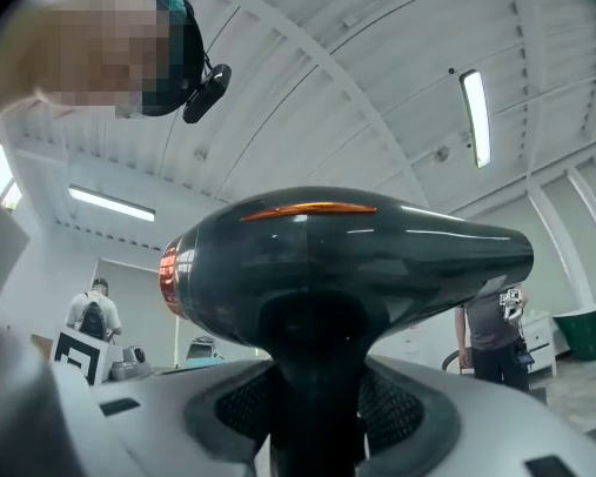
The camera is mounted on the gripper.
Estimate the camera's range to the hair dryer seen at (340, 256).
0.054 metres.
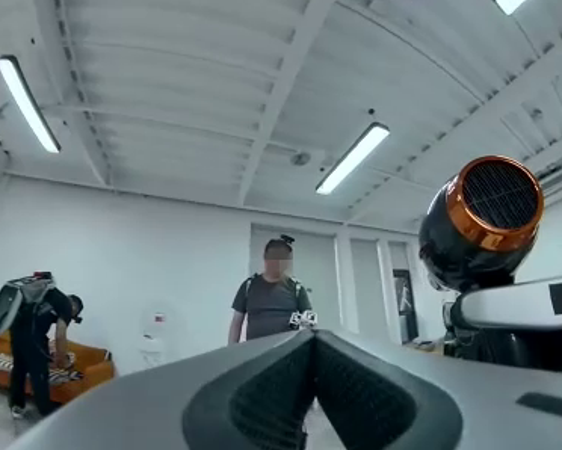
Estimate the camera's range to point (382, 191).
3.040 metres.
